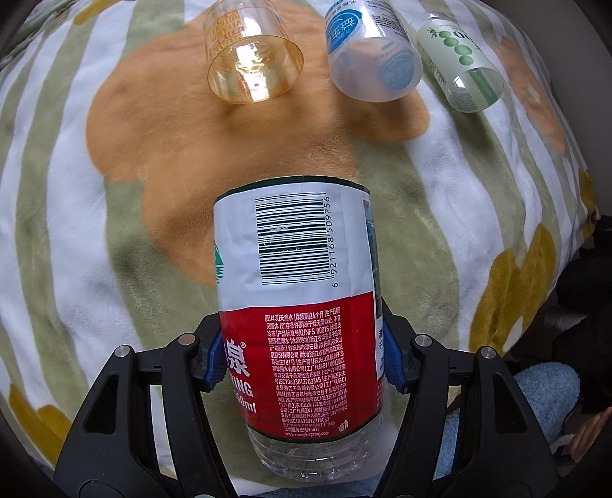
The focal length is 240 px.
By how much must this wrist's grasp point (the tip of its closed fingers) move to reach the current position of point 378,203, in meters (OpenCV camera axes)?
(0.043, -0.055, 0.000)

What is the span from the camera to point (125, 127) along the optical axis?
116 mm

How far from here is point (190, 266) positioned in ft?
0.375

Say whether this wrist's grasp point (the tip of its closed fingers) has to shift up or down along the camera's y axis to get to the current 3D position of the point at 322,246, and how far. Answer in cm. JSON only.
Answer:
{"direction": "up", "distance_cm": 3.2}

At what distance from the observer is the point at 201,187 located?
0.393 feet

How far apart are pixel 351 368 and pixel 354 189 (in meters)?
0.060

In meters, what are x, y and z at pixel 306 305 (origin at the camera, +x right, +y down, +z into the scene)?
(0.001, 0.020, 0.068)

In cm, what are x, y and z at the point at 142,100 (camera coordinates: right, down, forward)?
(-11.9, -10.1, 12.1)

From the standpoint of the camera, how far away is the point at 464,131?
0.157 m

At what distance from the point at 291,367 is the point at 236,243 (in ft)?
0.139

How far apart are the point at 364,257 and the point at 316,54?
0.542ft

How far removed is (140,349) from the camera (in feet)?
0.334

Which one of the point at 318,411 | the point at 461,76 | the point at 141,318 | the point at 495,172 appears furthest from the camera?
the point at 495,172

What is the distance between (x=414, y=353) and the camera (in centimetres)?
7.3

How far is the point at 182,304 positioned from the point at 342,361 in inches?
3.51

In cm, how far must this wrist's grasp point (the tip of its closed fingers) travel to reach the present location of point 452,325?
10.4

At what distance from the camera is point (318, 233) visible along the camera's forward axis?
7.1 centimetres

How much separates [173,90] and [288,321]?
6.67 inches

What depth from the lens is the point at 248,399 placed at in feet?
0.225

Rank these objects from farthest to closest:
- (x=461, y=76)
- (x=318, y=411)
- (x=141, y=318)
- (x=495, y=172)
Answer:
1. (x=495, y=172)
2. (x=461, y=76)
3. (x=141, y=318)
4. (x=318, y=411)

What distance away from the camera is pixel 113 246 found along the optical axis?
0.348 feet

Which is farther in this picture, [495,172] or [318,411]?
[495,172]

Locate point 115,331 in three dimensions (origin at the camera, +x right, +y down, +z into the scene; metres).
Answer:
(-0.112, 0.055, 0.099)

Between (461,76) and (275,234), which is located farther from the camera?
(461,76)

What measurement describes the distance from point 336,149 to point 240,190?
79mm

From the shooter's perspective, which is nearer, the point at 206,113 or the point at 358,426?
the point at 358,426

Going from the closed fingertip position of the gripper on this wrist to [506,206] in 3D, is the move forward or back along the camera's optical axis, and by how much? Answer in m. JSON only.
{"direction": "forward", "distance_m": 0.025}
